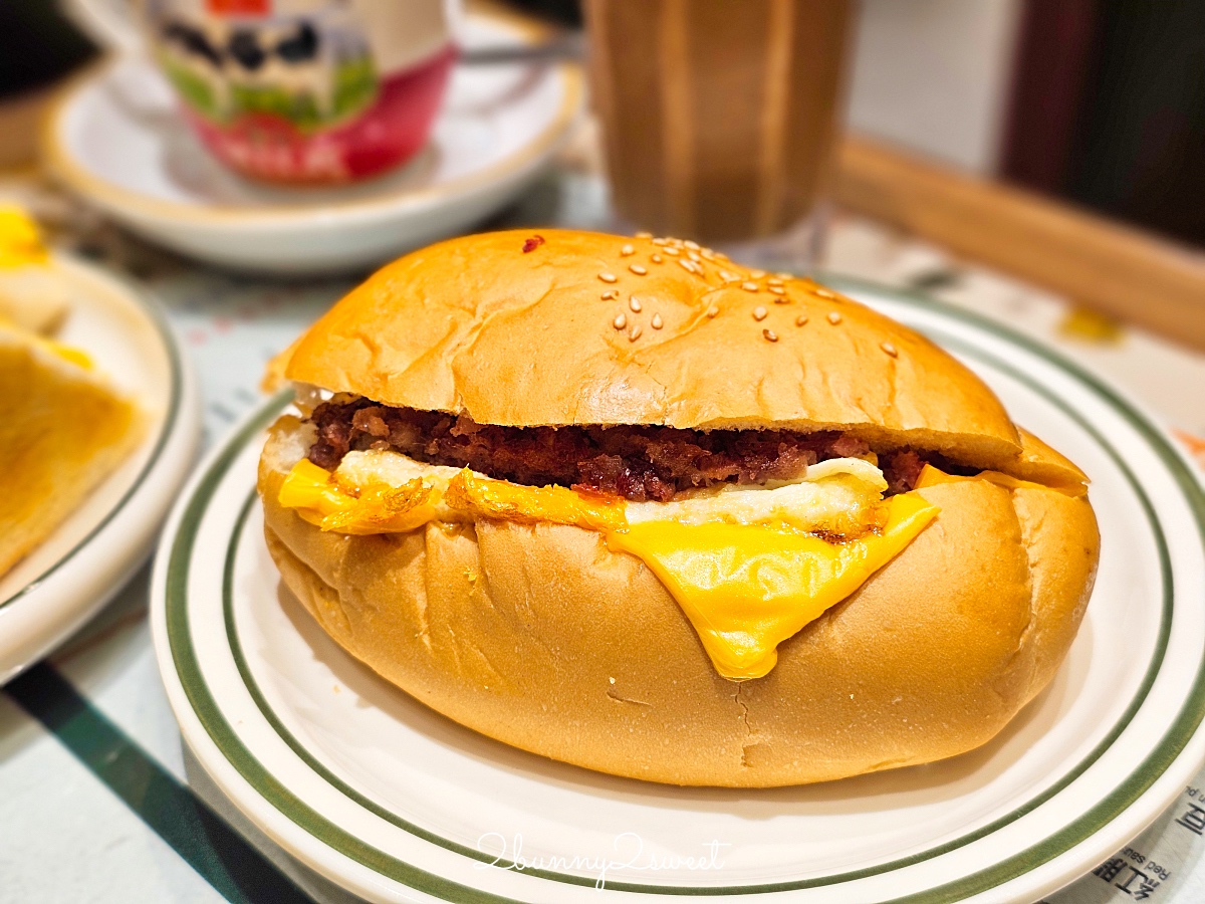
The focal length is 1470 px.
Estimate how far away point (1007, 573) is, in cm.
24.5
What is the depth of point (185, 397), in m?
0.330
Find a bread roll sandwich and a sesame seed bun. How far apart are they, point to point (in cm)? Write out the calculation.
Bread roll sandwich: pixel (669, 513), depth ≈ 25.3 cm
Sesame seed bun: pixel (651, 670), depth ≈ 24.7 cm
Gap across the image ≈ 2.6 cm
Depth gap = 25.3 − 24.7 = 0.6 cm
Total distance = √(gap across the image² + depth gap²) = √(2.6² + 0.6²) = 2.7 cm
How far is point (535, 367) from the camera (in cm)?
25.4
